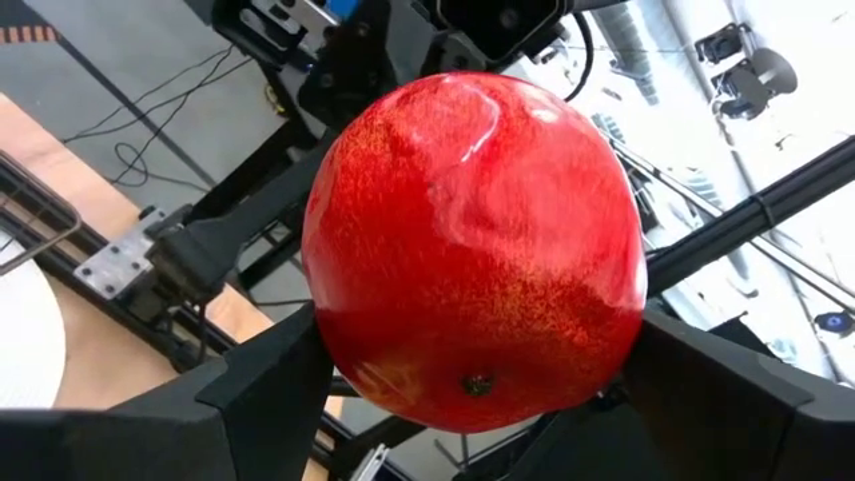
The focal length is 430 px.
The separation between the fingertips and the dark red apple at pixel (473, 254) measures 4.1 cm.
